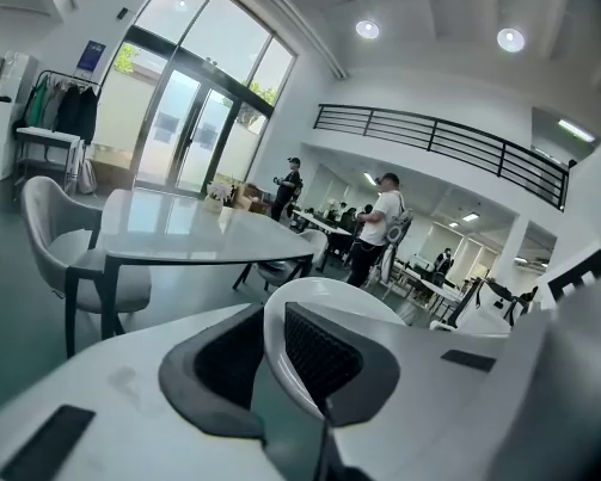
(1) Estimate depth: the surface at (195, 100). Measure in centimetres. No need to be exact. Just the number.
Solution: 237
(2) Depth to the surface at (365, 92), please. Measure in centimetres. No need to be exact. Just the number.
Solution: 368
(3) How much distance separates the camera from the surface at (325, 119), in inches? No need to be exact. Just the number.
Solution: 172
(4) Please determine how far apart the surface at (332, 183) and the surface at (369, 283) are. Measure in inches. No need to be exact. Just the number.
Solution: 195
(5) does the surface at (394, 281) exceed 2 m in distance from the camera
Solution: Yes.
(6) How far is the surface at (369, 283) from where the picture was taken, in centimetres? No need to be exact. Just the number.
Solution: 305
